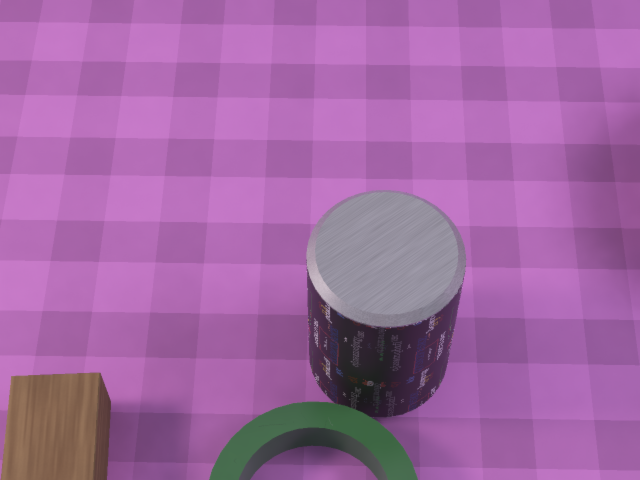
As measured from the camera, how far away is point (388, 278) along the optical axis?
0.548 meters

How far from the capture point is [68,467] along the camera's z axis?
22.78 inches

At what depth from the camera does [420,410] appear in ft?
2.077

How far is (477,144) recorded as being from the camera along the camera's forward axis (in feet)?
2.374

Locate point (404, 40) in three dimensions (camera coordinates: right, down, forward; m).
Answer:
(0.054, -0.127, 0.767)

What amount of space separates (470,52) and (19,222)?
29.7 centimetres

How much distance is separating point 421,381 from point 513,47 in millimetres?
261

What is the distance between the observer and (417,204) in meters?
0.569

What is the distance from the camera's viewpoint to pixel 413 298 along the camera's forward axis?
54.3cm

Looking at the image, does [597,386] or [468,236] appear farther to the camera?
[468,236]

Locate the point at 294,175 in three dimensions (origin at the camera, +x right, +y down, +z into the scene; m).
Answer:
(-0.015, -0.038, 0.712)

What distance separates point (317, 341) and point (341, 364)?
17 mm

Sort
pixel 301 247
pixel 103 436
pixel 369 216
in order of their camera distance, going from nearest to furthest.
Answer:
pixel 369 216
pixel 103 436
pixel 301 247

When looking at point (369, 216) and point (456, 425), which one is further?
point (456, 425)

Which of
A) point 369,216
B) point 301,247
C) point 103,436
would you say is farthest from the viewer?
point 301,247

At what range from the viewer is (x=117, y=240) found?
689mm

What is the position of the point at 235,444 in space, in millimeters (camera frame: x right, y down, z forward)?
(-42, 101, 598)

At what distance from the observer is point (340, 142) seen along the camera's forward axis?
0.725 meters

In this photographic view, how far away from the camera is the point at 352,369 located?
58.5 centimetres

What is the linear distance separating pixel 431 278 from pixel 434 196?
0.163m

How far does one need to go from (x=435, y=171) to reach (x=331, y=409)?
0.176 metres

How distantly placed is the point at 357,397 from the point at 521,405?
3.57 inches
